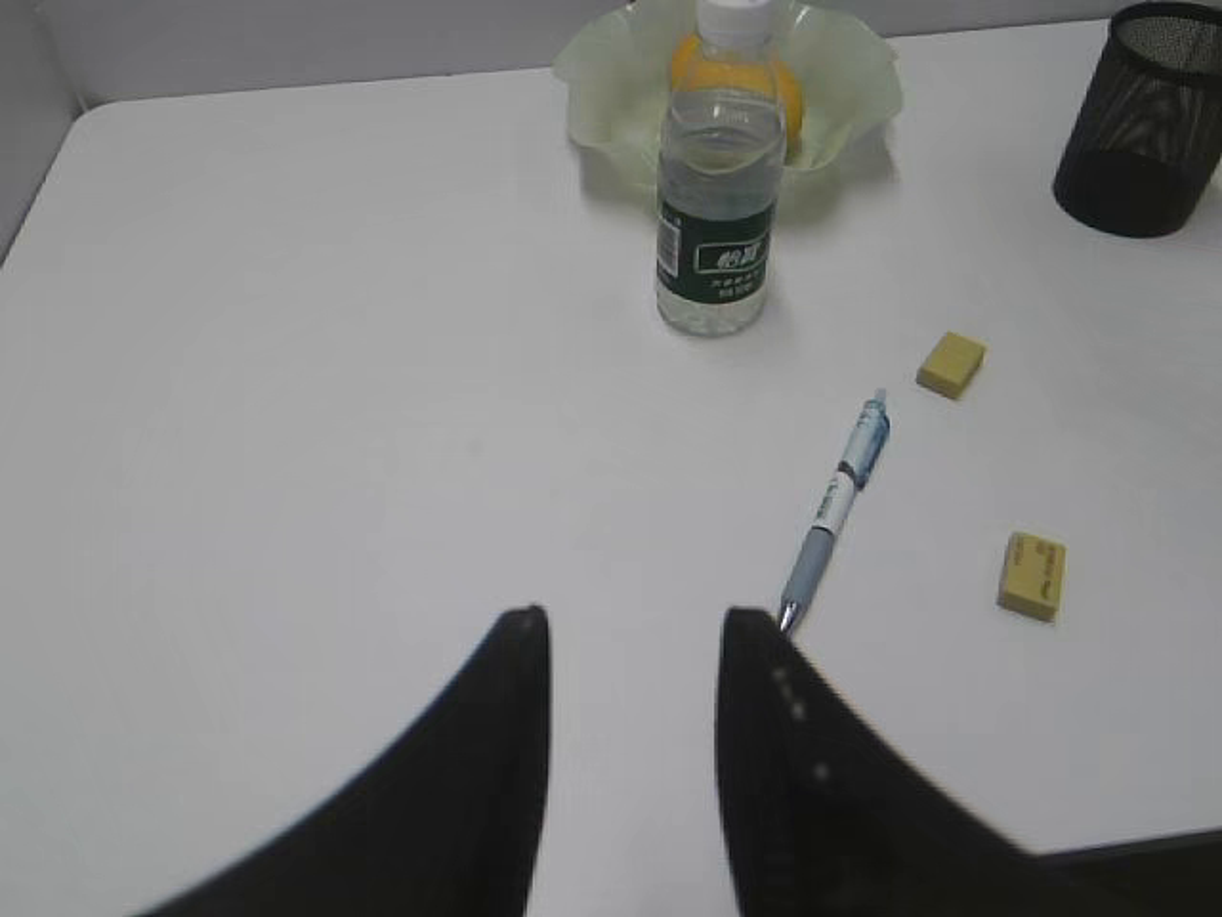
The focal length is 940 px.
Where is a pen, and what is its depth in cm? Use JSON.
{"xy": [871, 430], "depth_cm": 44.5}
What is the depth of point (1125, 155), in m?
0.522
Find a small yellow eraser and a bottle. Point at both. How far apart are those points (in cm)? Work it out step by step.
Small yellow eraser: at (1033, 572), depth ≈ 38.8 cm
Bottle: at (722, 128), depth ≈ 41.9 cm
Offset in the image plane ≈ 22.8 cm
Depth offset = 41.9 − 38.8 = 3.1 cm
Straight-line distance = √(offset in the image plane² + depth offset²) = √(22.8² + 3.1²) = 23.0 cm
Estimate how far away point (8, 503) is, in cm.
44.0
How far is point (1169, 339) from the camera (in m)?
0.492
